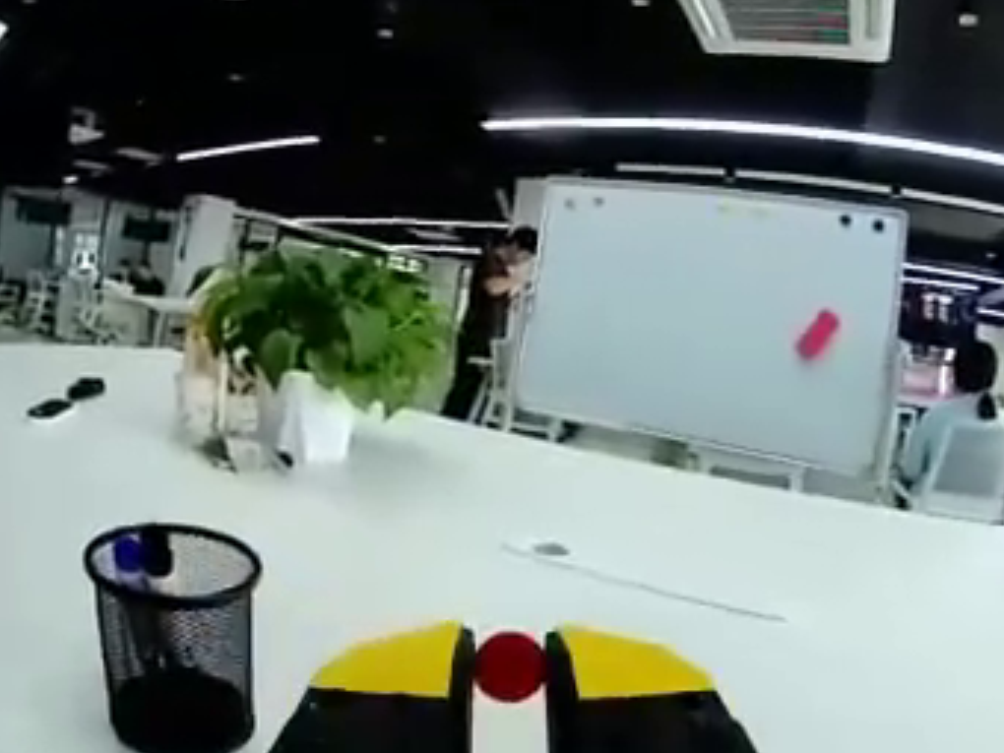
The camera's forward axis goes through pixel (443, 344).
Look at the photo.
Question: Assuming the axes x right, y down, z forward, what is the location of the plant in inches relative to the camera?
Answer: [-7.0, -1.5, 30.5]

